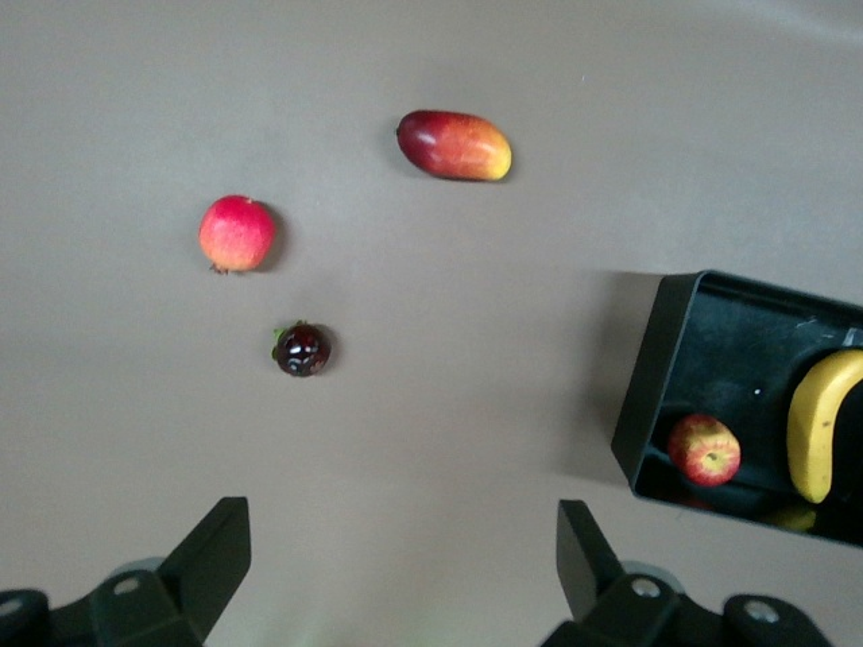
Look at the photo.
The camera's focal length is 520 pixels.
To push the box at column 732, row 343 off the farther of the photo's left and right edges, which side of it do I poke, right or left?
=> right
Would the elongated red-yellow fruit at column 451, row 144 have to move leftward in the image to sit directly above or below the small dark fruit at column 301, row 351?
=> yes
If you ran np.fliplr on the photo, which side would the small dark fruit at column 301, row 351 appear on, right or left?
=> right
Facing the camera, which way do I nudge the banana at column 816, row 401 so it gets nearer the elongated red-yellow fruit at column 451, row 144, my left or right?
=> right
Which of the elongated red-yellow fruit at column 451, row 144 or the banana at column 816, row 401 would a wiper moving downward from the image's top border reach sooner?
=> the elongated red-yellow fruit
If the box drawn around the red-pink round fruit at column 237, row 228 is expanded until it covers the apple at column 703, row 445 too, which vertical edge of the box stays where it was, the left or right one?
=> left
